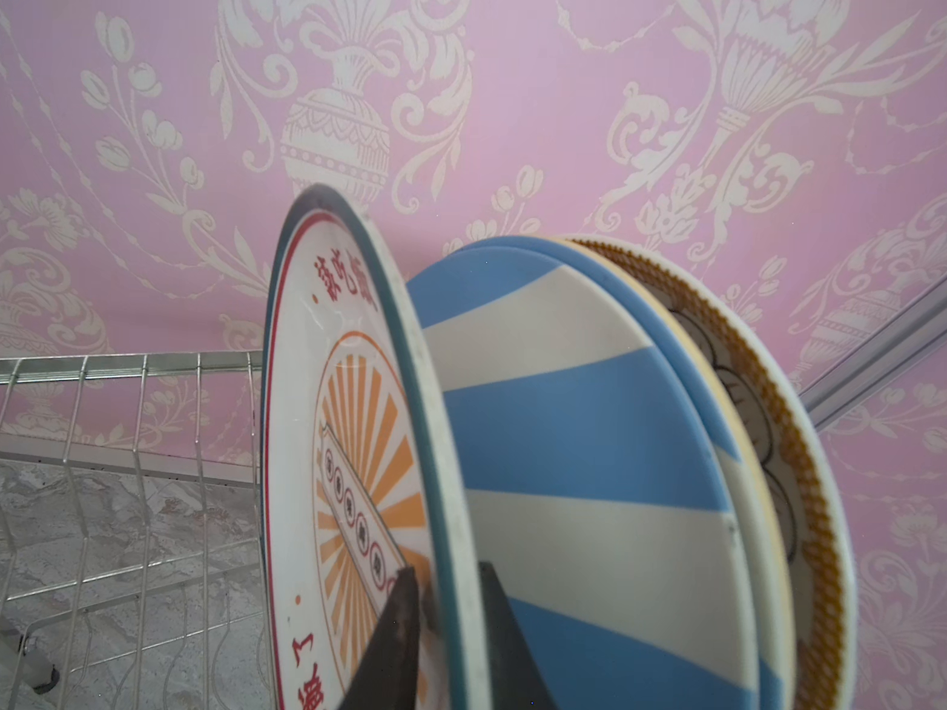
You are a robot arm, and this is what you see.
| the blue-white striped plate @ column 583, row 440 lateral displacement from the fingertips | 1.5in right |
| lateral correction for the glossy racked sunburst plate @ column 349, row 440 | Left |
| the brown floral plate @ column 801, row 503 alignment move from the tool axis | 3.3in right, then 0.7in up |
| TCP advance needed to reach the blue-white striped plate @ column 583, row 440 | 1.1in |
| fingers to the brown floral plate @ column 801, row 503 forward along the gripper's axis | 0.3in |
